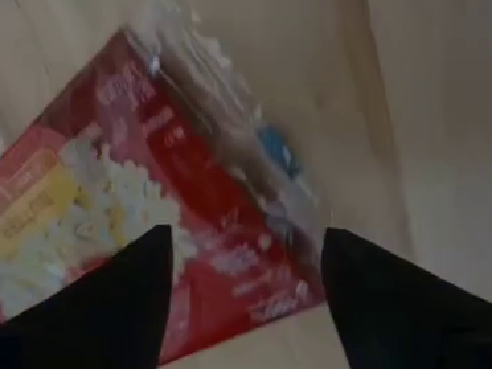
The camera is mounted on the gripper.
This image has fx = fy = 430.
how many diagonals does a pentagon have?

five diagonals

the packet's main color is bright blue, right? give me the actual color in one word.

red

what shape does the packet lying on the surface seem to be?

it looks like a flat rectangle, partly cut off by the frame.

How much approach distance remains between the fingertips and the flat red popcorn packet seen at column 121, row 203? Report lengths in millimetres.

44mm

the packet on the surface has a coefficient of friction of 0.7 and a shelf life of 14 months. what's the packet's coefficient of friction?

it's 0.7

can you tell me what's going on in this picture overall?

a flat, mostly red packet with pale yellow and white artwork and clear plastic along one edge is lying on a light tan surface. two dark gripper fingers poke in from the bottom, and the whole view is dim and a bit blurry.

